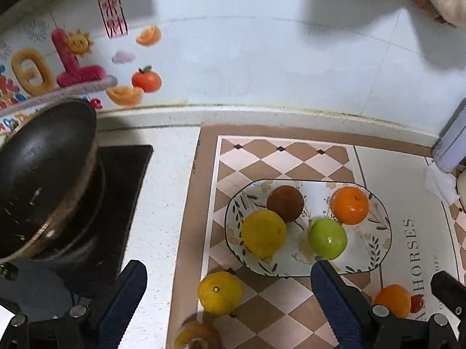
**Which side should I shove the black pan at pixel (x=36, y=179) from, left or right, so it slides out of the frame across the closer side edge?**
right

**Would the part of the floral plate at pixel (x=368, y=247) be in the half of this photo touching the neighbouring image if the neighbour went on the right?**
yes

